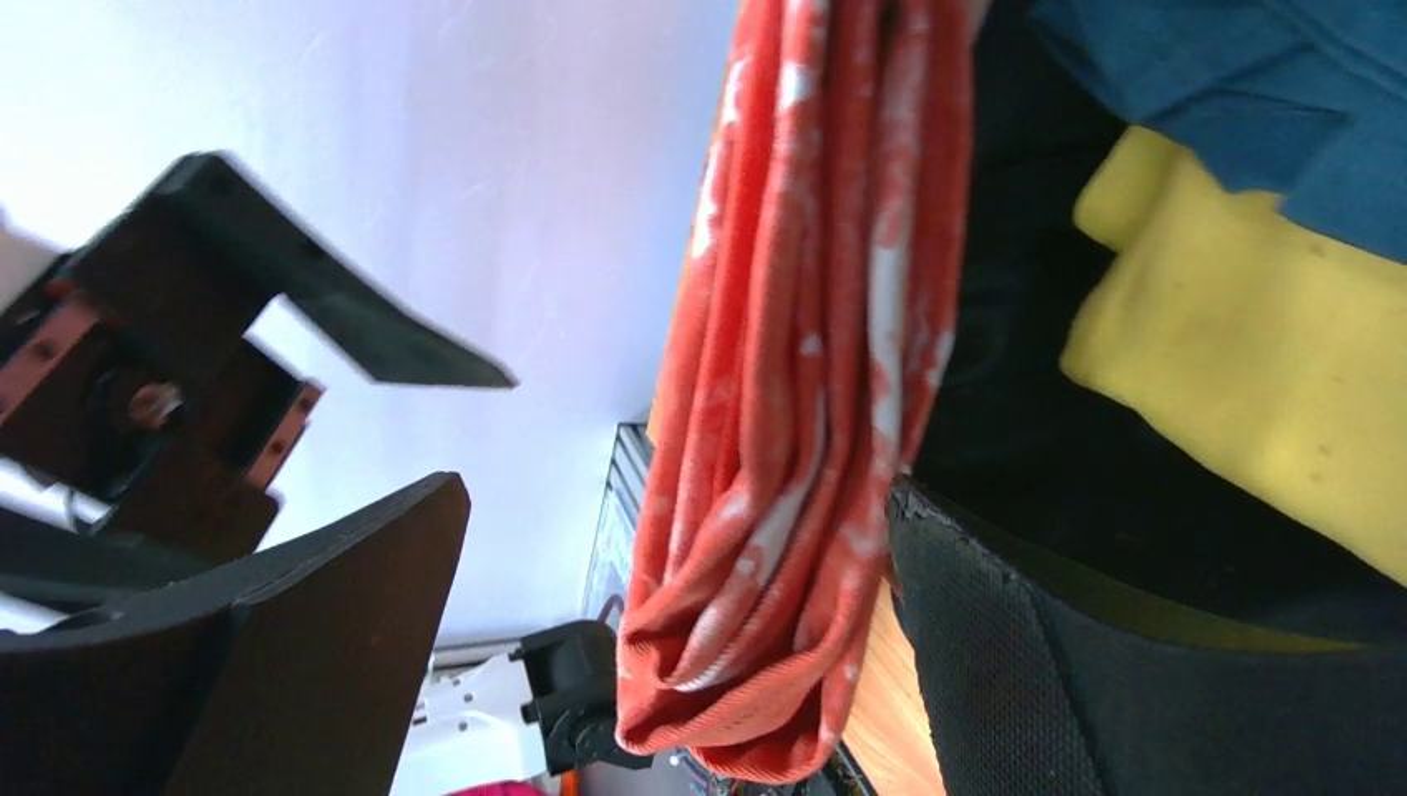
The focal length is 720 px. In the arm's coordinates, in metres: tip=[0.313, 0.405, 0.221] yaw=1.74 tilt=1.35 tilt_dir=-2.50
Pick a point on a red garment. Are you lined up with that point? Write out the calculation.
Red garment: at (808, 347)
Spot straight below the gripper: (773, 490)
Gap right in the picture ≈ 0.009 m
Gap up in the picture ≈ 0.032 m
Picture right, in the arm's axes = (cos(yaw), sin(yaw)) = (cos(1.74), sin(1.74)) = (-0.168, 0.986)
Picture up, in the arm's axes = (-sin(yaw), cos(yaw)) = (-0.986, -0.168)
Move = gap right × picture right + gap up × picture up = 0.009 × (-0.168, 0.986) + 0.032 × (-0.986, -0.168) = (-0.033, 0.003) m
New position = tip + move = (0.313, 0.405) + (-0.033, 0.003) = (0.280, 0.408) m
Distance to move = √((-0.033)² + 0.003²) = 0.033 m
Lined up (within 0.02 m)? 0.033 ≥ 0.02, so no
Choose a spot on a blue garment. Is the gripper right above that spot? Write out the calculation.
Blue garment: at (1263, 78)
Spot straight below the gripper: (773, 490)
Gap right in the picture ≈ 0.064 m
Gap up in the picture ≈ 0.091 m
Picture right, in the arm's axes = (cos(yaw), sin(yaw)) = (cos(1.74), sin(1.74)) = (-0.168, 0.986)
Picture up, in the arm's axes = (-sin(yaw), cos(yaw)) = (-0.986, -0.168)
Move = gap right × picture right + gap up × picture up = 0.064 × (-0.168, 0.986) + 0.091 × (-0.986, -0.168) = (-0.100, 0.048) m
New position = tip + move = (0.313, 0.405) + (-0.100, 0.048) = (0.213, 0.453) m
Distance to move = √((-0.100)² + 0.048²) = 0.111 m
Lined up (within 0.02 m)? 0.111 ≥ 0.02, so no
